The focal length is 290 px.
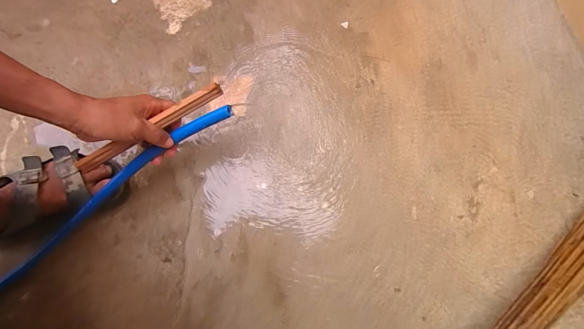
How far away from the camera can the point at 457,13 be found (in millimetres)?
552

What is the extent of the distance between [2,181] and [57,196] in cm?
9.9

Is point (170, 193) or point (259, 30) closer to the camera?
point (170, 193)

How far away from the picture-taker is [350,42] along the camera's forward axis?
55.0 cm

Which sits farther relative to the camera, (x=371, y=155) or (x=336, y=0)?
(x=336, y=0)

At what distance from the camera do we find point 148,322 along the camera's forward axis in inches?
17.87

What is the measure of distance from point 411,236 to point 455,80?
0.973ft

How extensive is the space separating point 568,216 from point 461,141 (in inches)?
8.11

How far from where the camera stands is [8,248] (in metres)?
0.48

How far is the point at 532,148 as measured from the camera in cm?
50.3

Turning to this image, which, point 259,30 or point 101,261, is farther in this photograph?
point 259,30

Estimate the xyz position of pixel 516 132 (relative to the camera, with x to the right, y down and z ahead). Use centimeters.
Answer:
(39.6, -5.7, 50.9)

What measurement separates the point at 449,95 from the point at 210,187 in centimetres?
45.8

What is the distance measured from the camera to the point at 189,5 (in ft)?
1.86

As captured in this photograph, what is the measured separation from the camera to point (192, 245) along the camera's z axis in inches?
18.71

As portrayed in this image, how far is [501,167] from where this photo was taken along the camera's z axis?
49.9 centimetres

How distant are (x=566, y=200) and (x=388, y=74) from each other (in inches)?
14.40

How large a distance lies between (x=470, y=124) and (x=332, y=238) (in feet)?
1.04

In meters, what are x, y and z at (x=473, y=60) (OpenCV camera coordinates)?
(0.336, -0.193, 0.536)

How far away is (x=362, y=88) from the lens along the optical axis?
53.0cm

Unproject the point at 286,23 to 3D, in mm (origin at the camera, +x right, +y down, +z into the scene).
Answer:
(-10, -273, 558)
